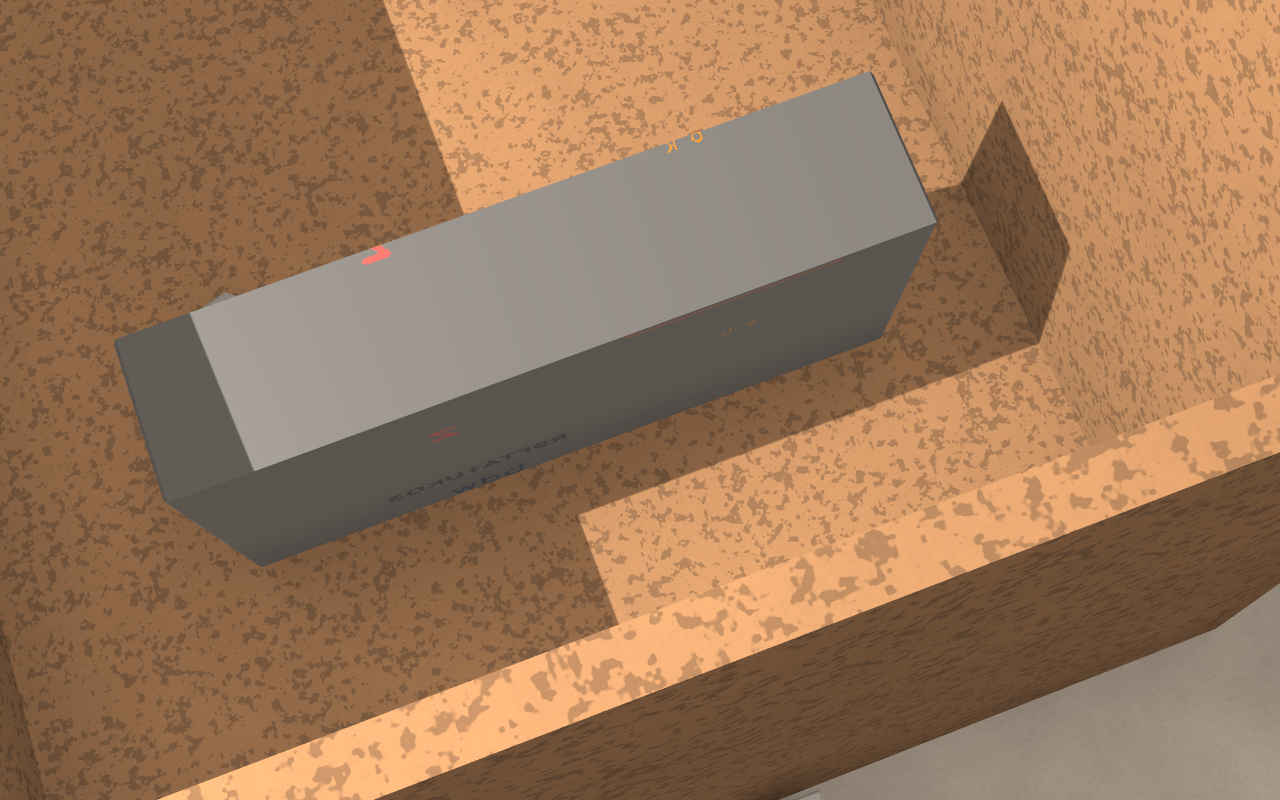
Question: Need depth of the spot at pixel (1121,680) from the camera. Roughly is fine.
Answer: 17 inches

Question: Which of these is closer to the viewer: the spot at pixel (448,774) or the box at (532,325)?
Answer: the spot at pixel (448,774)

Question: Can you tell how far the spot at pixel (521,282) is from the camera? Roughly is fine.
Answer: 15 inches

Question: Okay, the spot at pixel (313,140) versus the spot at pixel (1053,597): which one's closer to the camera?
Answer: the spot at pixel (1053,597)

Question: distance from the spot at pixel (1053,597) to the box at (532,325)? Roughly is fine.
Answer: 5 inches

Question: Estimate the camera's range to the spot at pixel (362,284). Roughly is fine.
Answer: 15 inches

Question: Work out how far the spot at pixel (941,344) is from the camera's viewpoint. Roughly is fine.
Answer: 18 inches

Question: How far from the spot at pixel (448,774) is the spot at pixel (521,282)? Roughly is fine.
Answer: 7 inches

